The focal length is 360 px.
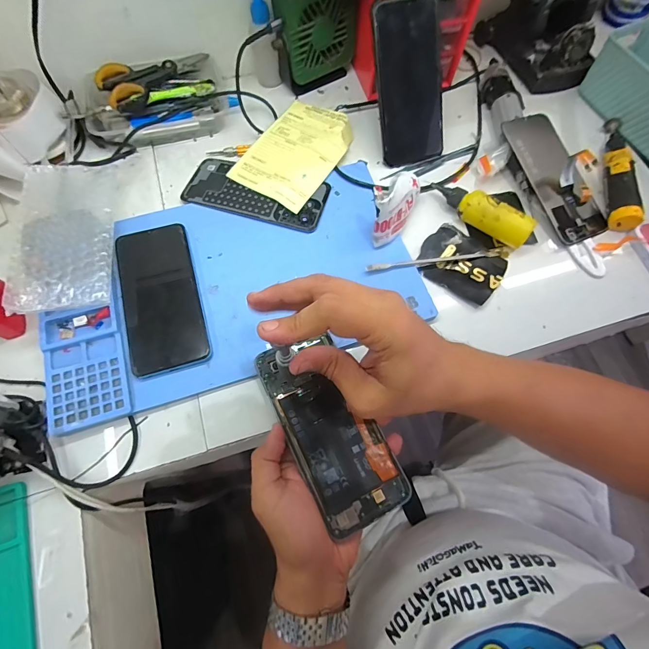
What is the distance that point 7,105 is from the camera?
40.2 cm

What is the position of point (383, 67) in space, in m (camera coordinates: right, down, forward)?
(0.068, -0.294, 0.410)

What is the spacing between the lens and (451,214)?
422 mm

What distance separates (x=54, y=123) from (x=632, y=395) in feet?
2.12

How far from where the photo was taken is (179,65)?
457mm

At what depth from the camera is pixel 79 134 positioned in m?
0.44

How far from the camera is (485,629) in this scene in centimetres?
27.7

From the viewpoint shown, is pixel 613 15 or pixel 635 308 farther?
pixel 613 15

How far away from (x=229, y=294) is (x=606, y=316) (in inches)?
16.07

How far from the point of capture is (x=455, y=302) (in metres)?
0.39

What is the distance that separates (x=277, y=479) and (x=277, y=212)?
284 mm

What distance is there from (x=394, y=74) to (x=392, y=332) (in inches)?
13.86

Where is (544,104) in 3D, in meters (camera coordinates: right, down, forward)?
(0.310, -0.310, 0.503)

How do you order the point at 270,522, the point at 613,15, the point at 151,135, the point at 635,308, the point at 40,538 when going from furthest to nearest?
the point at 613,15
the point at 151,135
the point at 635,308
the point at 40,538
the point at 270,522

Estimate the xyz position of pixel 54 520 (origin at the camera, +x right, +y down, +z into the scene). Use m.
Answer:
(-0.230, 0.166, 0.304)

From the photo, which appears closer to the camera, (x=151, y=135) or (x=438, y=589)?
(x=438, y=589)

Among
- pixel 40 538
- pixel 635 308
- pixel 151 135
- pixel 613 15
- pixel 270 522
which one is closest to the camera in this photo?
pixel 270 522

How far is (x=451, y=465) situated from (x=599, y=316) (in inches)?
11.30

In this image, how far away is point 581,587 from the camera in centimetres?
29.4

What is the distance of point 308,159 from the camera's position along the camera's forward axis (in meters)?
0.43

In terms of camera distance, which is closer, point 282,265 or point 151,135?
point 282,265

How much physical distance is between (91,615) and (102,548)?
0.05 metres

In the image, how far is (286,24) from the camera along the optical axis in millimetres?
422
